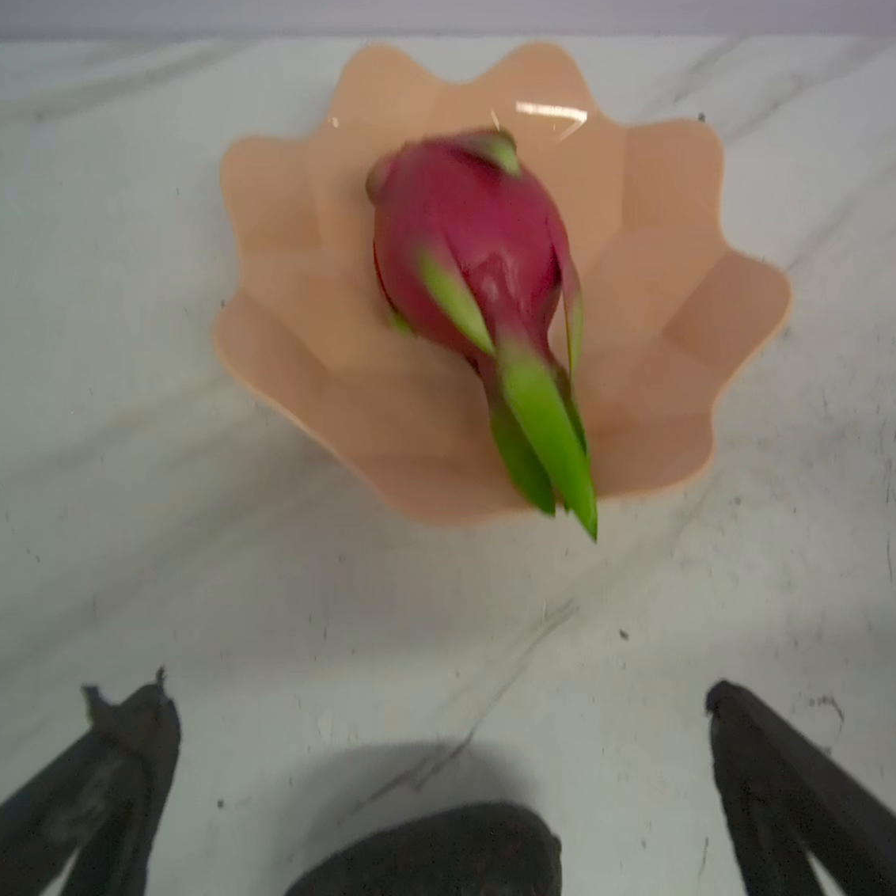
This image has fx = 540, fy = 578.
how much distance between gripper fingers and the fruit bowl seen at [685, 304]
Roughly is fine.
23 cm
